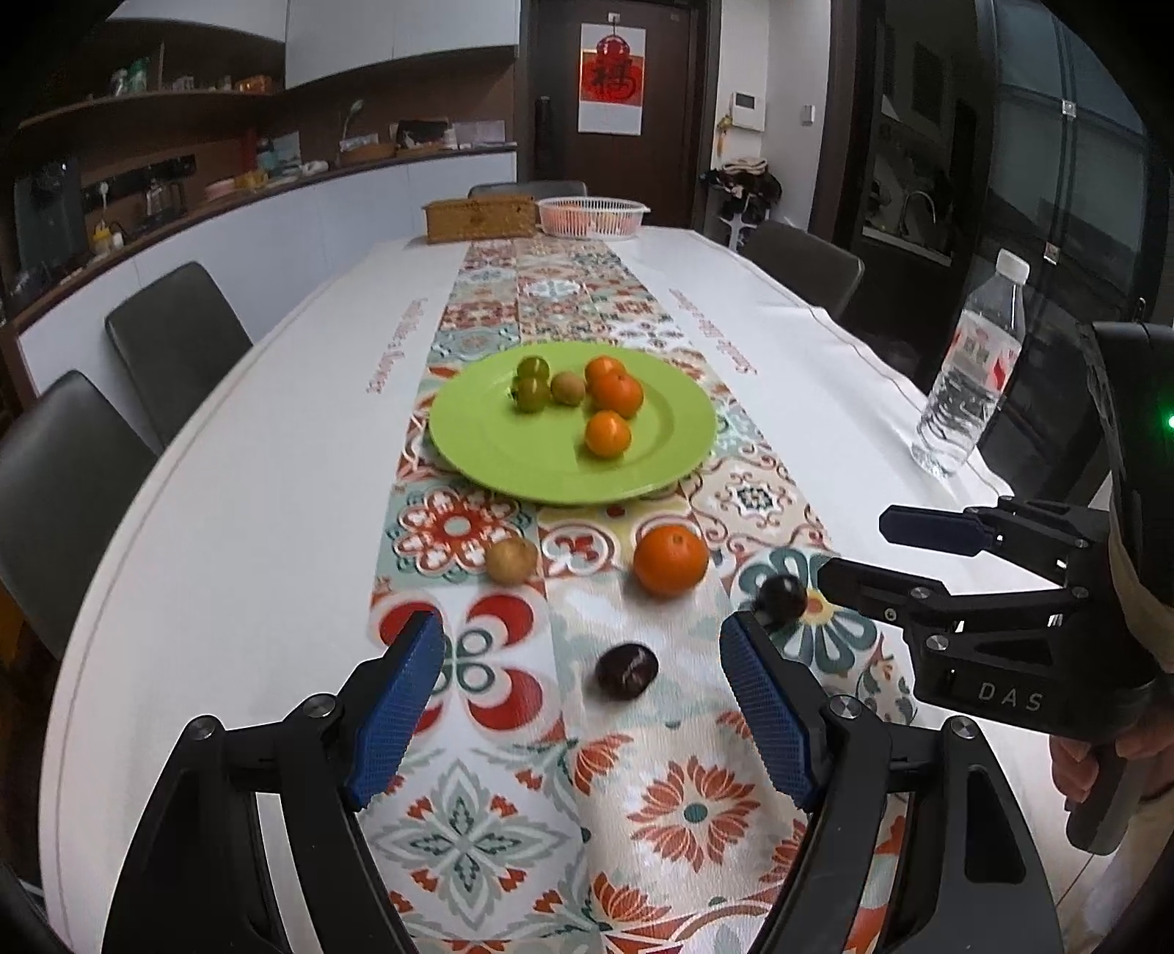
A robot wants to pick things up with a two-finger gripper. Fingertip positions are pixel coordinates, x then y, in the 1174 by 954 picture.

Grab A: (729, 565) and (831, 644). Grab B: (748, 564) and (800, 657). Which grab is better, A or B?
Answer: B

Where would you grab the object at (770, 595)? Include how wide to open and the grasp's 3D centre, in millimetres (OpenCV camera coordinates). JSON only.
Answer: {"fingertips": [[760, 567], [795, 649]], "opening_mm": 56, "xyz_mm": [108, 60, 228]}

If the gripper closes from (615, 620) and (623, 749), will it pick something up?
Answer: Yes

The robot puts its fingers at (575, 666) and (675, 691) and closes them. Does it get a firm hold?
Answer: Yes

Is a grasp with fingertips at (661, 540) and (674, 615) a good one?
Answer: Yes

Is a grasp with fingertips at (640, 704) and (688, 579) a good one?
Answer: No

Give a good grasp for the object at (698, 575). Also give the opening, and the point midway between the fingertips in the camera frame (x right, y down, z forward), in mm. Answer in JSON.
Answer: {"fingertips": [[612, 558], [717, 602]], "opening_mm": 63, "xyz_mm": [44, 44, 238]}

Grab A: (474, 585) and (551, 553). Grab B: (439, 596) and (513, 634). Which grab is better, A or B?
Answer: A

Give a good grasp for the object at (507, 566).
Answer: [[471, 608], [551, 534]]

